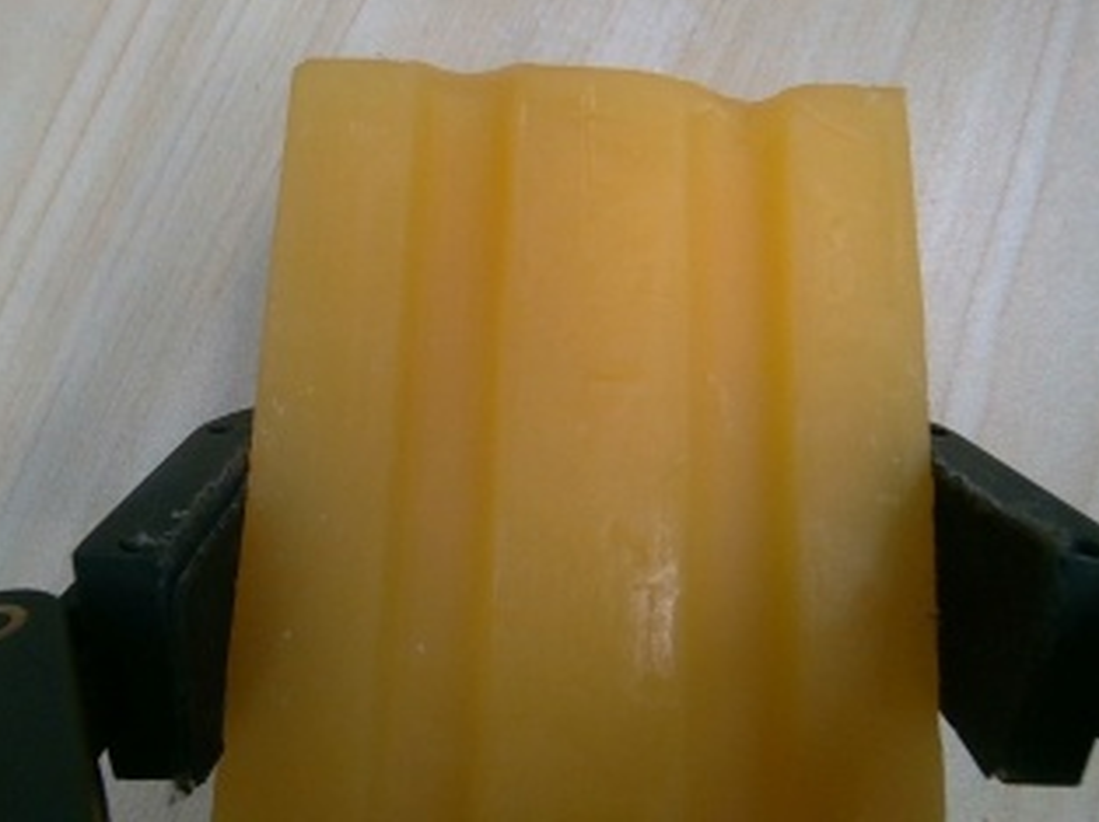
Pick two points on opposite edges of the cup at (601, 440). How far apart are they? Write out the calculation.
Physical size ≈ 6.6 cm
Edge pixels: (253, 440), (925, 440)
Size in the image = 925 - 253 = 672 px
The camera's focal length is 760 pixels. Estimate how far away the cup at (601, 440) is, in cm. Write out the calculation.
Depth = focal length * physical size / size in the image = 760 * 6.6 / 672 = 7.5 cm
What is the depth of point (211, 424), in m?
0.087
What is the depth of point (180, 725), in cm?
6.6
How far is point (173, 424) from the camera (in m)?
0.113
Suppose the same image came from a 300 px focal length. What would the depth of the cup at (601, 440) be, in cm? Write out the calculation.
Depth = focal length * physical size / size in the image = 300 * 6.6 / 672 = 2.9 cm
